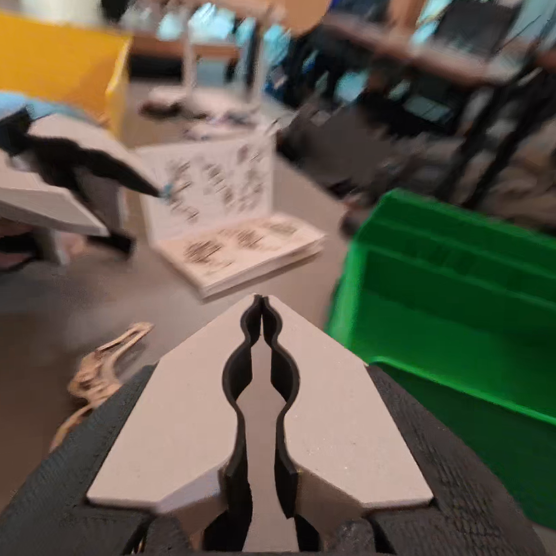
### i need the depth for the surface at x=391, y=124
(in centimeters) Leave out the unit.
231.0

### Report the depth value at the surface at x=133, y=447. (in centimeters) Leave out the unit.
6.8

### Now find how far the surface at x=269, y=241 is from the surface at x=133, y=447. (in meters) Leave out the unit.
0.339

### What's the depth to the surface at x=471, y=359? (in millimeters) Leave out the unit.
336

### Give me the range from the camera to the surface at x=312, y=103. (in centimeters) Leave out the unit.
73.4

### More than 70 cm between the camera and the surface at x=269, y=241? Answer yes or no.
no

